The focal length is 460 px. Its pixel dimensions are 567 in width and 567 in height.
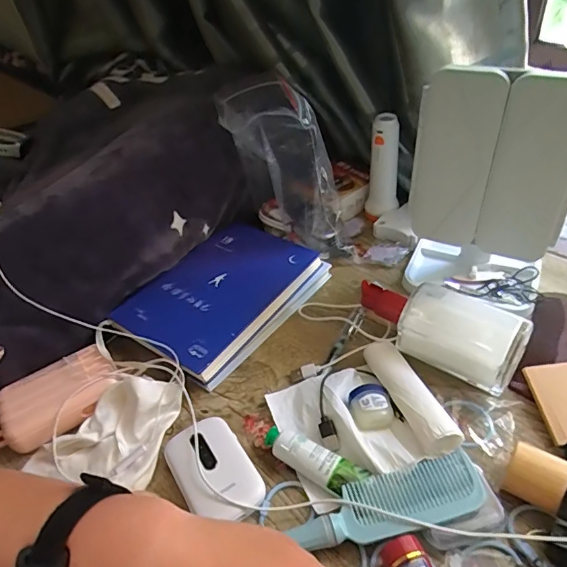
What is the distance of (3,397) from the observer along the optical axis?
17.42 inches

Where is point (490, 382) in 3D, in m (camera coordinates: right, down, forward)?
(0.183, 0.088, 0.408)

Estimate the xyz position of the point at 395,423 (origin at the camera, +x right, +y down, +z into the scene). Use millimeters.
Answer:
(98, 123, 404)

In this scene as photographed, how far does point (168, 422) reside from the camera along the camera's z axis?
0.434 meters

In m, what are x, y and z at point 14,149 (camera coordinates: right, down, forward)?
(-0.367, -0.182, 0.631)

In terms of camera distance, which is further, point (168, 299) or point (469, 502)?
point (168, 299)

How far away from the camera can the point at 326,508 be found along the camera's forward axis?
1.172ft

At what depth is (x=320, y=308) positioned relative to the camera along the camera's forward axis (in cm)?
52.9

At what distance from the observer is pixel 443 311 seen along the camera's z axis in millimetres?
425

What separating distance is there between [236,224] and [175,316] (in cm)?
17.0

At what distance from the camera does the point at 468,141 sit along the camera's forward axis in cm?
42.6

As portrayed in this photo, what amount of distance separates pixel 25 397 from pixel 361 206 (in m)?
0.476

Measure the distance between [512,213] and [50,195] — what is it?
0.443 meters

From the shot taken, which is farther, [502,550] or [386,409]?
[386,409]

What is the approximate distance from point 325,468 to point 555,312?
299 mm

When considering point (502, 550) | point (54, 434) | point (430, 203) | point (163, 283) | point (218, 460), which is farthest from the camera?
point (163, 283)

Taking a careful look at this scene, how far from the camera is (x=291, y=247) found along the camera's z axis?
57.2 centimetres

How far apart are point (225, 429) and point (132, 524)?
0.151 m

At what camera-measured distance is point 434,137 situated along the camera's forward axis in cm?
43.8

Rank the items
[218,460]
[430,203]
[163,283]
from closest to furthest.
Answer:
[218,460] < [430,203] < [163,283]

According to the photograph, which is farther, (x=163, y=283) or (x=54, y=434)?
(x=163, y=283)

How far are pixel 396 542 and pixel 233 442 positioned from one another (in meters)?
0.153

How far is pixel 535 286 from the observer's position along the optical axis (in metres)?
0.518
